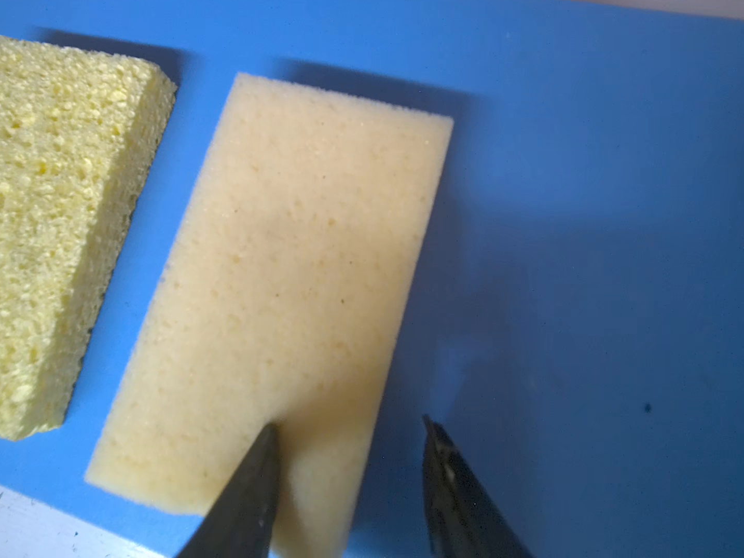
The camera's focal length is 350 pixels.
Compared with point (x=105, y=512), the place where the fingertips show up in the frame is higher.
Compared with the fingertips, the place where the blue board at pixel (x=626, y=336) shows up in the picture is higher.
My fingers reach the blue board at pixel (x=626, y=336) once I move 8.0 cm to the right, 1.9 cm up and 1.9 cm forward.
